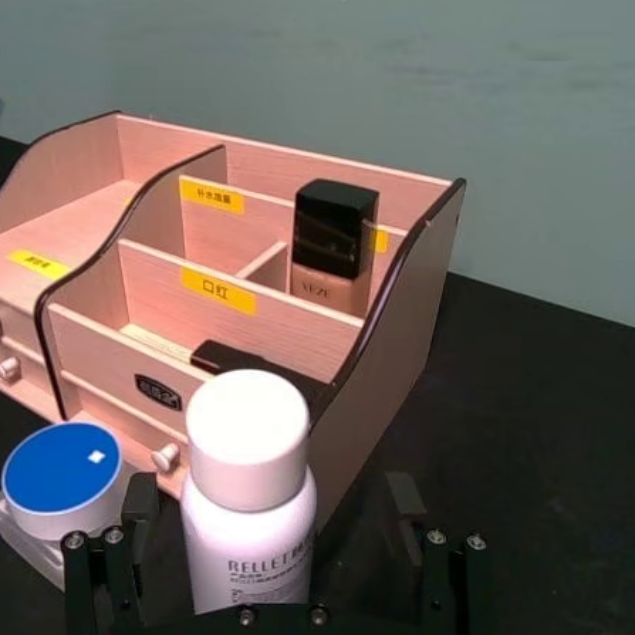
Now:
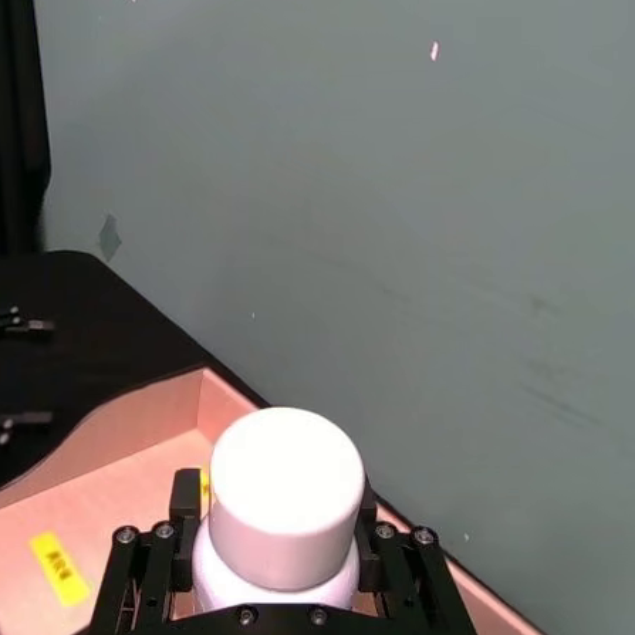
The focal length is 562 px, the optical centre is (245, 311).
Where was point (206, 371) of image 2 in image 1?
[119, 115]
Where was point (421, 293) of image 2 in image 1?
[289, 21]
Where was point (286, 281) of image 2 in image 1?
[172, 67]
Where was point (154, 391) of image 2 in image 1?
[78, 133]
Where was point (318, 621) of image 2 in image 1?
on the gripper
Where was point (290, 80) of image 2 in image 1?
out of view
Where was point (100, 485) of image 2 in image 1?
[53, 220]
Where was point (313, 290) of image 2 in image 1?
[198, 64]
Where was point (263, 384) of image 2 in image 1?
hidden
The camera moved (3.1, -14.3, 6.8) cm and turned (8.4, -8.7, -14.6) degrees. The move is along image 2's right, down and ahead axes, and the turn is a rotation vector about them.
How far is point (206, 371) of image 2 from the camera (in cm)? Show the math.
Same point in image 1: (119, 115)
Lens distortion: small
With the camera's turn undone = (119, 115) rotated by (-8.4, 8.7, 14.6) degrees = (249, 192)
Shift in y = 192 − 371 = -179 px
Pixels from centre = 192 − 311 = -119 px
Depth = (focal length × move down − pixels from centre × move ahead) ÷ shift = (562 × (-14.3) − (-119) × 6.8) ÷ (-179) = (-8036.6 − (-809.2)) ÷ (-179) = -7227.4 ÷ (-179) = 40.4 cm
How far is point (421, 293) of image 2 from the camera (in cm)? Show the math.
Same point in image 1: (289, 21)
Lens distortion: small
With the camera's turn undone = (289, 21) rotated by (-8.4, 8.7, 14.6) degrees = (431, 141)
Shift in y = 141 − 293 = -152 px
Pixels from centre = 141 − 311 = -170 px
Depth = (focal length × move down − pixels from centre × move ahead) ÷ shift = (562 × (-14.3) − (-170) × 6.8) ÷ (-152) = (-8036.6 − (-1156)) ÷ (-152) = -6880.6 ÷ (-152) = 45.3 cm
